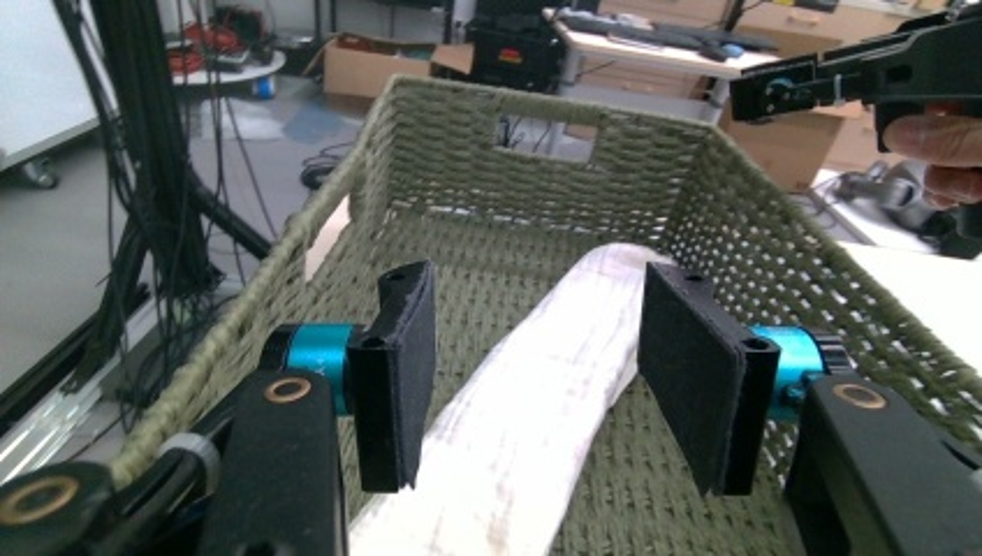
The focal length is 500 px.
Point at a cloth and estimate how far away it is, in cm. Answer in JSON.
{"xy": [510, 436], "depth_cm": 24.2}
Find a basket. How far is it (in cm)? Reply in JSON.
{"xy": [464, 202], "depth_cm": 44.6}
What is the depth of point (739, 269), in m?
0.325
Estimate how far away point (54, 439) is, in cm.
89.6
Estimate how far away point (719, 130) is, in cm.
38.7
